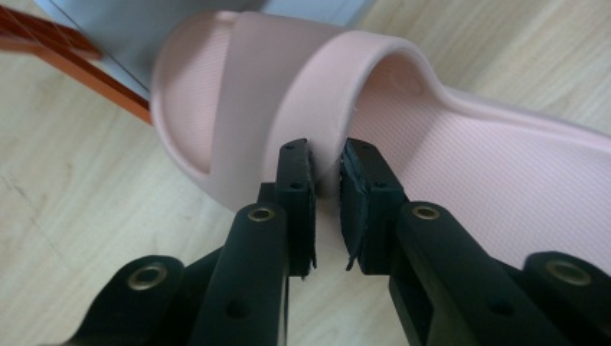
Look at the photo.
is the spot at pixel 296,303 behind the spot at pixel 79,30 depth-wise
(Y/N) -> N
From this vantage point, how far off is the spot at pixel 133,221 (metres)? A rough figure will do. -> Approx. 0.23 metres
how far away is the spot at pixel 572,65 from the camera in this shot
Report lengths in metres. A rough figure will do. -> Approx. 0.18 metres
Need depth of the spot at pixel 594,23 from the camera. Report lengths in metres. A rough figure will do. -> Approx. 0.18 metres
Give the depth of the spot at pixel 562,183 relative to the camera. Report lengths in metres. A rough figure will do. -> Approx. 0.17 metres
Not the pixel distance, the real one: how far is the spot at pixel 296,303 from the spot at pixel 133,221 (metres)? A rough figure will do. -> Approx. 0.13 metres
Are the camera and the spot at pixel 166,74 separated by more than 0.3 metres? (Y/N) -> N
